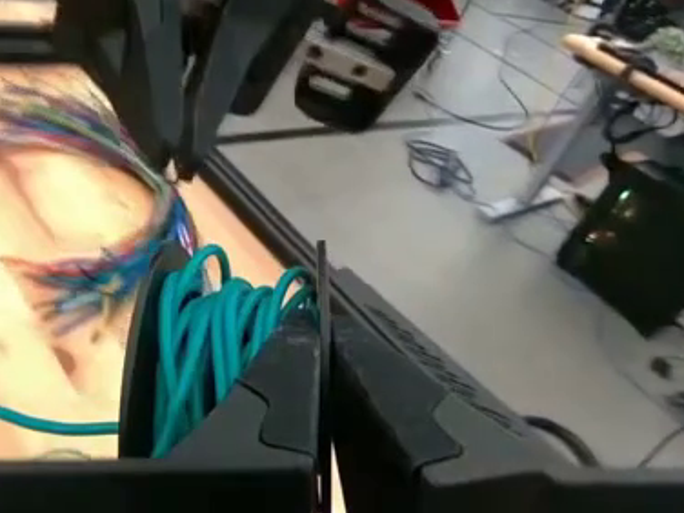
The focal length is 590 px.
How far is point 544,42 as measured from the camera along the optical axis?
5.378 meters

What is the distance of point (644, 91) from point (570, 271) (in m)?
0.760

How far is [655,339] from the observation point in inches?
92.93

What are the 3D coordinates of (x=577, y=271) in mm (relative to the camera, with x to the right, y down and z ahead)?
(928, 59, 2488)

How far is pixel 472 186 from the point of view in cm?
280.4

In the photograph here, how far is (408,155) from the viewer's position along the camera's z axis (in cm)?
280.9

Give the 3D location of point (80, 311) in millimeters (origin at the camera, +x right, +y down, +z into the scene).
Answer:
(-191, 41, 411)

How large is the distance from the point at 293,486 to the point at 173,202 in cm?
51.9

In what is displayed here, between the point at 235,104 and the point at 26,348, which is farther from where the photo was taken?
the point at 26,348

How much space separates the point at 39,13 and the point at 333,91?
67.1 centimetres

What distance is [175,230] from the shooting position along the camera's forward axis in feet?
1.629

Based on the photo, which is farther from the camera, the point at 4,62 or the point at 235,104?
the point at 4,62

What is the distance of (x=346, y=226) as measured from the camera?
2138 millimetres

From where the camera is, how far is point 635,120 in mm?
2418

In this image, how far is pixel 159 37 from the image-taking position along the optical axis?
153mm

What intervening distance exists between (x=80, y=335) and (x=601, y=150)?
271.3 centimetres

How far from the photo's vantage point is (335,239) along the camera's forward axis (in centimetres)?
204.7

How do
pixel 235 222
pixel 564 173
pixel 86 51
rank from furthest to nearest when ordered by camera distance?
pixel 564 173
pixel 235 222
pixel 86 51

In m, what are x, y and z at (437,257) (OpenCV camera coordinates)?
(0.338, 0.001, 2.208)

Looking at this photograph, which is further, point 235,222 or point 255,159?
point 255,159

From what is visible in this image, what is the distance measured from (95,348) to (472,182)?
8.510ft

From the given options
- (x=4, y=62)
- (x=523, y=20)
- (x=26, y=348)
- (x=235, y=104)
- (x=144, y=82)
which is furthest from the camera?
(x=523, y=20)

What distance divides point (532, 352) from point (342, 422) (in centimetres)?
201.5
